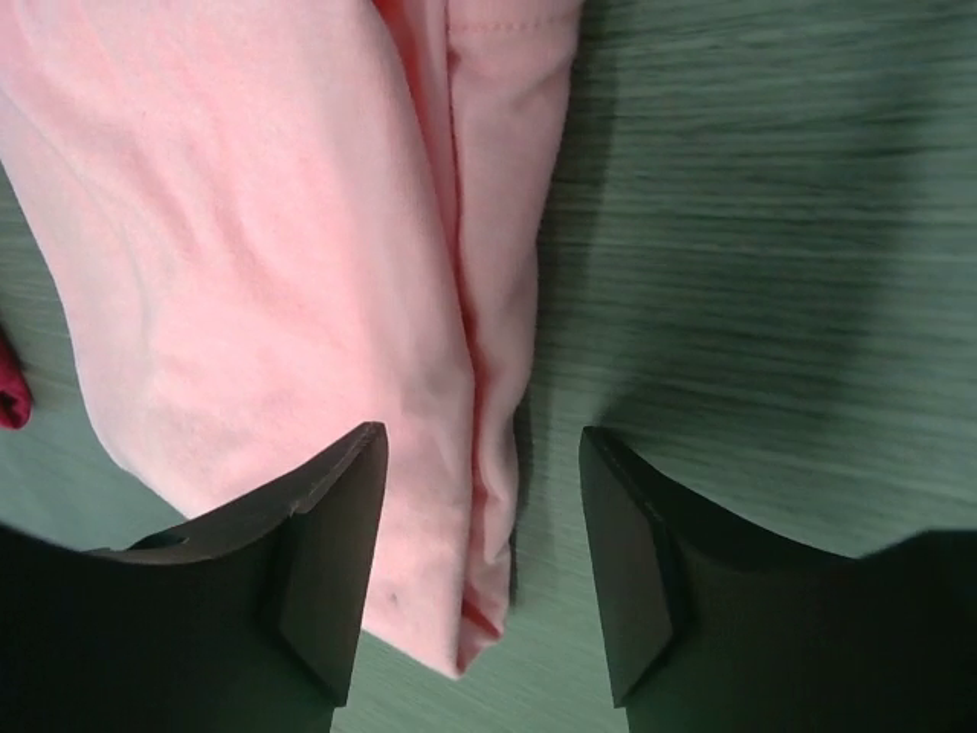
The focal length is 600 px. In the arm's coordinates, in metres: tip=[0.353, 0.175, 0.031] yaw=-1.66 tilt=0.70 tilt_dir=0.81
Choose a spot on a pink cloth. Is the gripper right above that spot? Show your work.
Pink cloth: at (283, 197)
Spot straight below the gripper: (479, 437)
Error right in the image ≈ -0.047 m
Error up in the image ≈ 0.056 m
Image right, in the arm's axes = (cos(yaw), sin(yaw)) = (cos(-1.66), sin(-1.66)) = (-0.089, -0.996)
Image up, in the arm's axes = (-sin(yaw), cos(yaw)) = (0.996, -0.089)
Move = error right × image right + error up × image up = -0.047 × (-0.089, -0.996) + 0.056 × (0.996, -0.089) = (0.060, 0.042) m
Goal = tip + move = (0.353, 0.175) + (0.060, 0.042) = (0.413, 0.217) m
Length of the move = √(0.060² + 0.042²) = 0.073 m
Lined up (within 0.02 m)? 0.073 ≥ 0.02, so no
